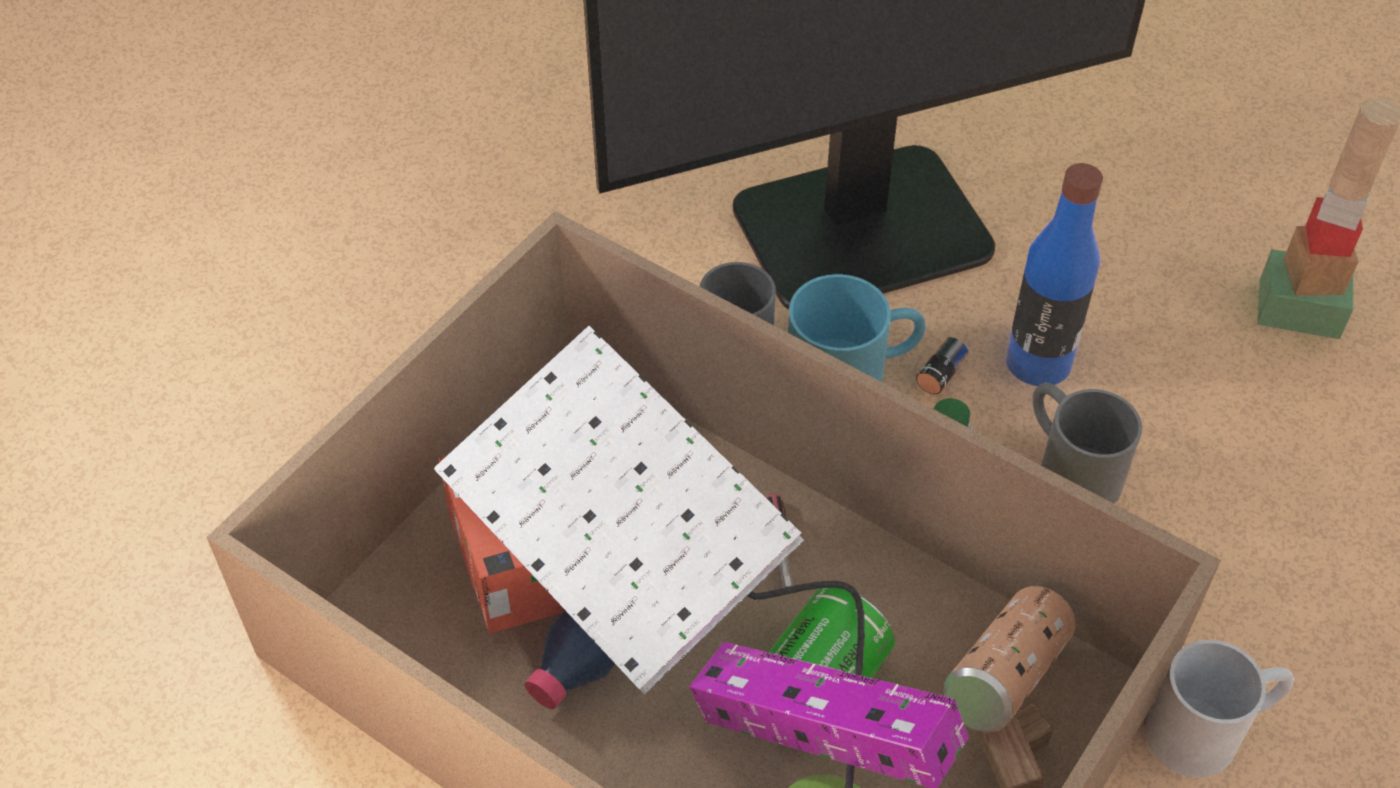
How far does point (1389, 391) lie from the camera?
148.6 centimetres

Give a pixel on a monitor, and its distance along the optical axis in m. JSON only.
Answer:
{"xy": [840, 86], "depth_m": 1.449}

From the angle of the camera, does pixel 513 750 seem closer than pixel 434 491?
Yes

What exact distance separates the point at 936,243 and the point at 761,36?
316 mm

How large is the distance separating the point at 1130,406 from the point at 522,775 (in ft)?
1.95

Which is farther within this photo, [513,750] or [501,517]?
[501,517]

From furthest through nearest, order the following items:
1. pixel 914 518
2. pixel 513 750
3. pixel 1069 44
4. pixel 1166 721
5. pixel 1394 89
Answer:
pixel 1394 89, pixel 1069 44, pixel 914 518, pixel 1166 721, pixel 513 750

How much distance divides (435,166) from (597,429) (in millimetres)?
526

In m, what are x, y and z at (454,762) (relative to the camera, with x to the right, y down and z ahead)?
(-0.176, 0.264, 1.190)

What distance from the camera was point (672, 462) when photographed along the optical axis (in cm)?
123.2

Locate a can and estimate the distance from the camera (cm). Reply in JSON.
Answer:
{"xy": [1010, 658], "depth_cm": 120.1}

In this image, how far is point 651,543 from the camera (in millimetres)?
1213

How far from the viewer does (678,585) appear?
1.20 metres

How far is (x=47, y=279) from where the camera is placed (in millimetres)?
1576

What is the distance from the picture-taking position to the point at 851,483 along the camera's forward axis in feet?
4.51

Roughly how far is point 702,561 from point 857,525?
0.23 metres

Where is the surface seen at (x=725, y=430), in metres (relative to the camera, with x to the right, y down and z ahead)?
(0.022, 0.032, 1.440)

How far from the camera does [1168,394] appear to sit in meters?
1.49

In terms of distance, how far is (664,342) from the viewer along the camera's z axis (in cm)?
140.5
